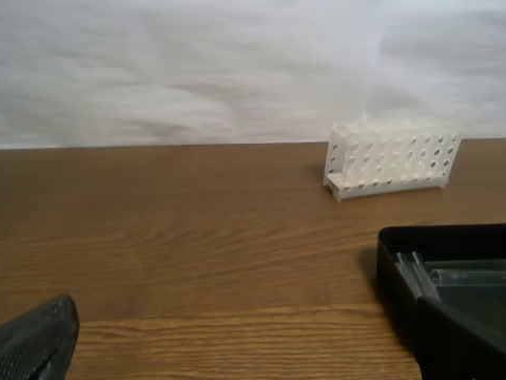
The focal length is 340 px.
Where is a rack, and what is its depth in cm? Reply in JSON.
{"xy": [393, 160], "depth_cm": 46.3}
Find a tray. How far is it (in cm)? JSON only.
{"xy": [486, 290], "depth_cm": 33.2}
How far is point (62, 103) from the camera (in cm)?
57.5
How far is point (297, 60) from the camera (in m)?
0.569
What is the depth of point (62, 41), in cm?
52.5
